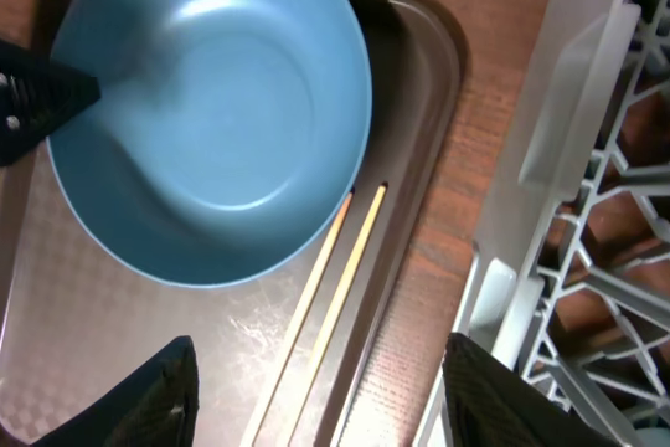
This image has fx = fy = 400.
> The gripper tips — how far from the brown tray at (77, 318)? Report lengths in centimeters.
29.1
